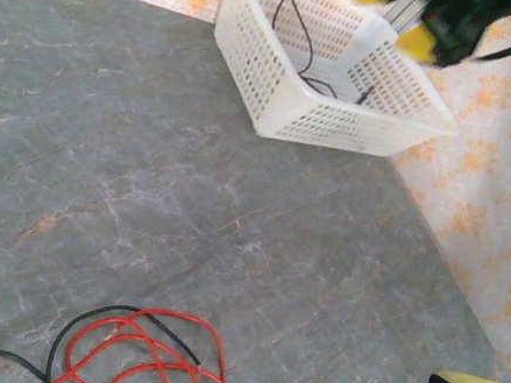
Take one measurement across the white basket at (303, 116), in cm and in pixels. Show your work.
Physical size ≈ 36.8 cm
Edge pixels: (215, 28), (456, 131)
Apparent size = √((456 - 215)² + (131 - 28)²) = 262 px
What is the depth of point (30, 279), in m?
0.329
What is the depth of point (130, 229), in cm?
39.8
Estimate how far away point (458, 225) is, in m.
0.699
